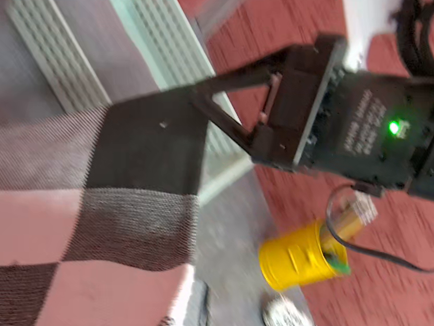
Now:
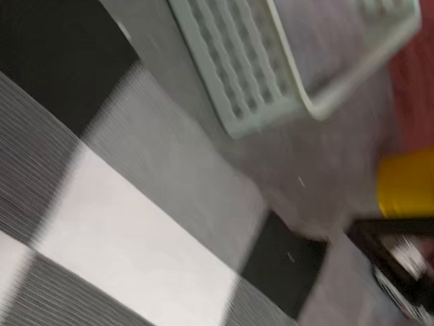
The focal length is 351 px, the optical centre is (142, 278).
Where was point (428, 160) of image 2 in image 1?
[285, 240]
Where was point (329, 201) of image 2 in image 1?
[219, 271]
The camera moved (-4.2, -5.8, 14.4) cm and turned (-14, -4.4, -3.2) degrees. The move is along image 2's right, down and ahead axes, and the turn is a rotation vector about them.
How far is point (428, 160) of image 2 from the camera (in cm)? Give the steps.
Same point in image 1: (285, 240)
Lens distortion: small, but non-square pixels can throw off triangulation
Estimated depth ≈ 42.9 cm
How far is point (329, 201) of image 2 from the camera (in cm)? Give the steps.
Same point in image 1: (219, 271)
Lens distortion: small, but non-square pixels can throw off triangulation
Estimated depth ≈ 40.9 cm
